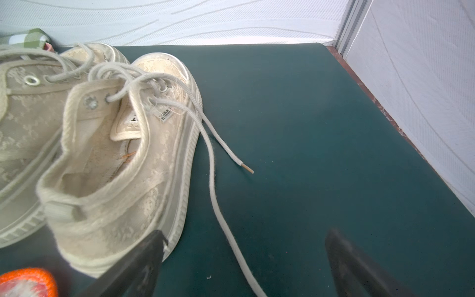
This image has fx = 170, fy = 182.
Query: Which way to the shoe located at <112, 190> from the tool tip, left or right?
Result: Left.
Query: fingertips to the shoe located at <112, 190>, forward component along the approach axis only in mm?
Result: 18mm.
